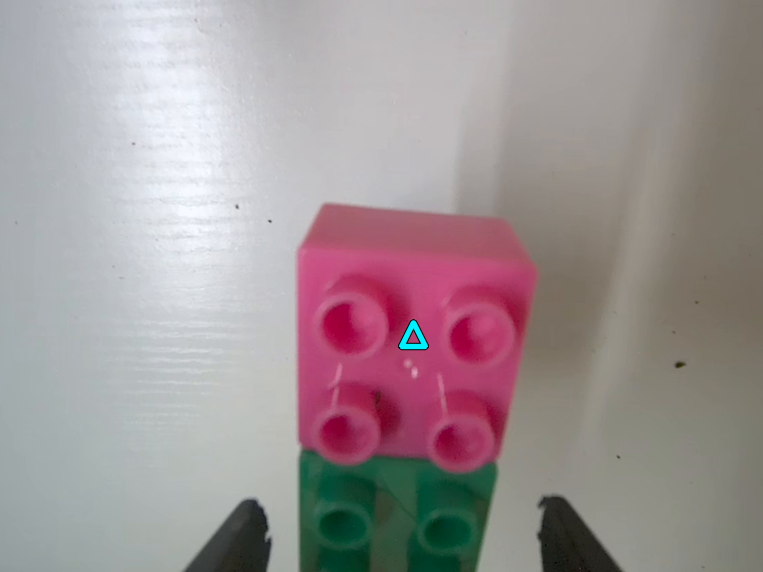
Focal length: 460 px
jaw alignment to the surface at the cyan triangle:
right by 0.3 cm / up by 4.5 cm
